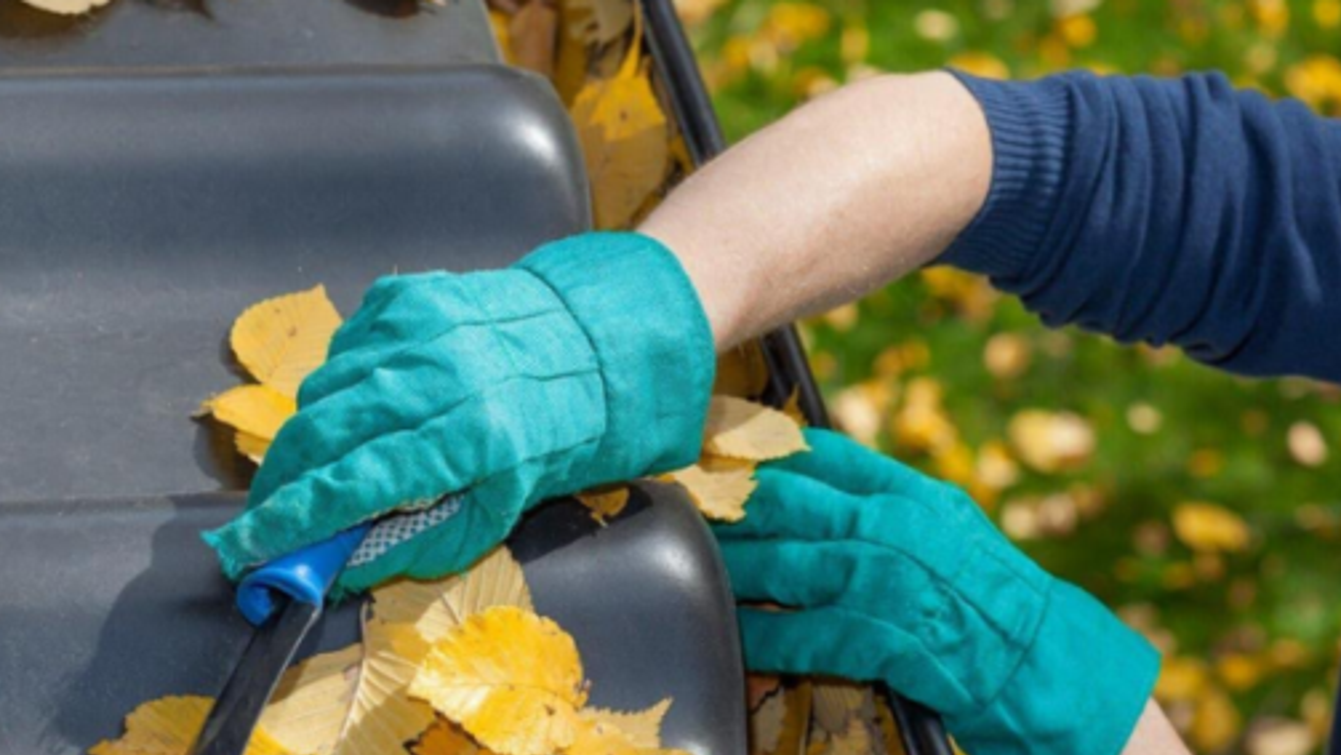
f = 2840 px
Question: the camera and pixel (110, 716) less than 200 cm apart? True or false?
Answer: True.

